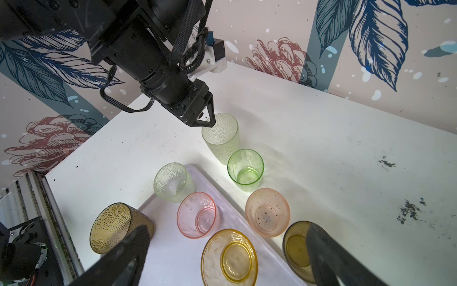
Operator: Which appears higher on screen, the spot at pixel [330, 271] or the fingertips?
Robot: the fingertips
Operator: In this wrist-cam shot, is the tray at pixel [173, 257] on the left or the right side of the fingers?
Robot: left
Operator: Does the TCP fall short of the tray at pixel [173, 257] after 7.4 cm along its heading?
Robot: yes
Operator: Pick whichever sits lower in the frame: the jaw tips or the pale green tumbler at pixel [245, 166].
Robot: the jaw tips
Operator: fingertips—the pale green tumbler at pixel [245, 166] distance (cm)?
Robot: roughly 30.2 cm
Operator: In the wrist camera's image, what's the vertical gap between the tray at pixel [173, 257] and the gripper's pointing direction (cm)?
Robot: down 26.1 cm
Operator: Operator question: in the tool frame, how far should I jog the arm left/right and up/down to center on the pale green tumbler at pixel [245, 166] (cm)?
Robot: right 4.6 cm and down 14.2 cm
